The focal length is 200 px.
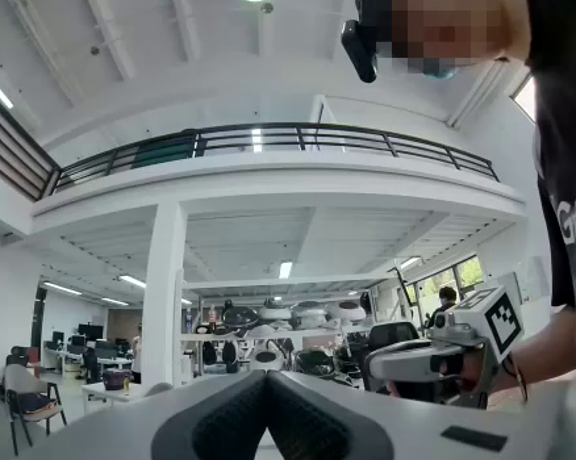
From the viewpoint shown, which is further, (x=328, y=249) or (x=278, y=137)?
(x=328, y=249)

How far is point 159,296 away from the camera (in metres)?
1.280

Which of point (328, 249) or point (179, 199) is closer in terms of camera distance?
point (179, 199)

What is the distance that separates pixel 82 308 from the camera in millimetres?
3916

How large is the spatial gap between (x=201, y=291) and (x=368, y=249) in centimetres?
308.0

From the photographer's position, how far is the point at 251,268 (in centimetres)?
402.2

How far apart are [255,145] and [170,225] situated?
57.99 inches

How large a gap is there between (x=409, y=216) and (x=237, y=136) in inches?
103.46

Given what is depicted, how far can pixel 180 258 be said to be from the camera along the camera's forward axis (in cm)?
164.4

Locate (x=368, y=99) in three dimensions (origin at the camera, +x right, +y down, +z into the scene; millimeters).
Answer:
(1525, -2487, 3462)

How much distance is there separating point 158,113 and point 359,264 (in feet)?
19.301

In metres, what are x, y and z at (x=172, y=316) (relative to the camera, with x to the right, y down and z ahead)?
(-0.914, 0.661, 1.312)

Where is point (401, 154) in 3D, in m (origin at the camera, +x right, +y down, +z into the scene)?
(1.555, -1.078, 2.596)

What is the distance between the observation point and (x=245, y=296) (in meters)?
2.019

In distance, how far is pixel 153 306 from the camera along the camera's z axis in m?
1.234

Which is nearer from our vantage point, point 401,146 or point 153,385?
point 153,385

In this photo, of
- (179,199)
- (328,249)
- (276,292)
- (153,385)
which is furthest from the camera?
(328,249)

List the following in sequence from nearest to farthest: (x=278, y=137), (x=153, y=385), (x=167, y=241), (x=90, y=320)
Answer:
(x=153, y=385)
(x=167, y=241)
(x=278, y=137)
(x=90, y=320)

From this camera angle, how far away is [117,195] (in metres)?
1.714

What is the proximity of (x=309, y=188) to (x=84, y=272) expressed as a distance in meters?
5.239

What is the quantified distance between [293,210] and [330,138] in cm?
110.9

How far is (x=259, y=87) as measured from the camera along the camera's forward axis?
10.590ft

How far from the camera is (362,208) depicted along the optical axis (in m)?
2.568
